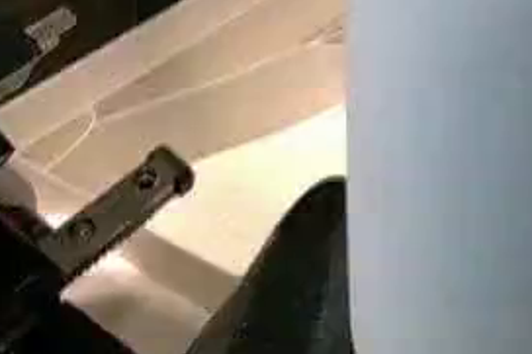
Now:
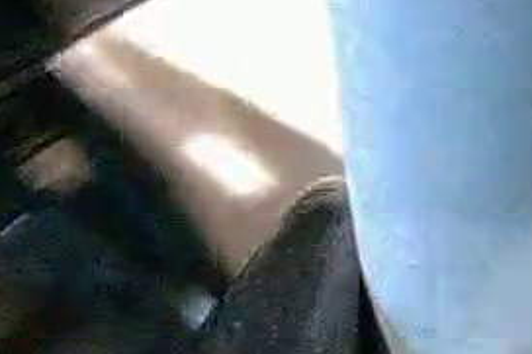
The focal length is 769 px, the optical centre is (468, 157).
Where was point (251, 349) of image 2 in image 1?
on the gripper
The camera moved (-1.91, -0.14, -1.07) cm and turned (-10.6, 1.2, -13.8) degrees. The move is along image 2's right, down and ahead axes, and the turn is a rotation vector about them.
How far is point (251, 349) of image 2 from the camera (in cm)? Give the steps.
Same point in image 1: it moves with the camera, so can't triangulate
Depth by eye ≈ 6.8 cm
